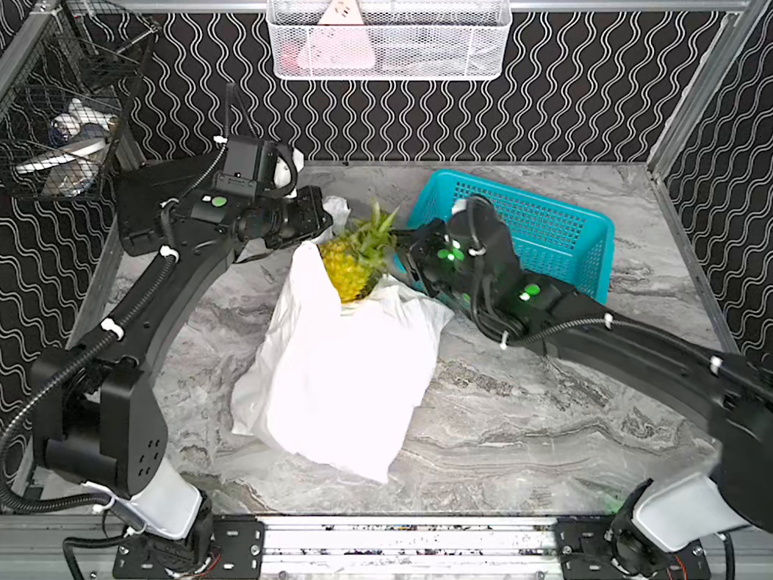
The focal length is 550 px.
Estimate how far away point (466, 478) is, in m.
0.824
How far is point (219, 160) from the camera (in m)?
0.657
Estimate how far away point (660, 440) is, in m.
0.857
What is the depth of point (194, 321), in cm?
98.5
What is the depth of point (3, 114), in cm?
76.3
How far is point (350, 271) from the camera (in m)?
0.808
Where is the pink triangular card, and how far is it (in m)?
(339, 38), 0.912 m
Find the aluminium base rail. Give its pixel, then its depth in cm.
(325, 550), 77.3 cm
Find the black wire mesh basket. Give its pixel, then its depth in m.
(54, 126), 0.858 m
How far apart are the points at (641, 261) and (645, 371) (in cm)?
64.1
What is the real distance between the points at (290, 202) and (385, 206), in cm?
45.8
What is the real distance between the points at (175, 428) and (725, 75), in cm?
117.0
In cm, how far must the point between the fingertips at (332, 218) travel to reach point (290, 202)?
12.2
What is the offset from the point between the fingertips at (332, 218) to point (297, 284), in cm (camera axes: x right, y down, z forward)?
-4.4, 9.3, -8.1
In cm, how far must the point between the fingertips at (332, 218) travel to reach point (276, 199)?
14.1
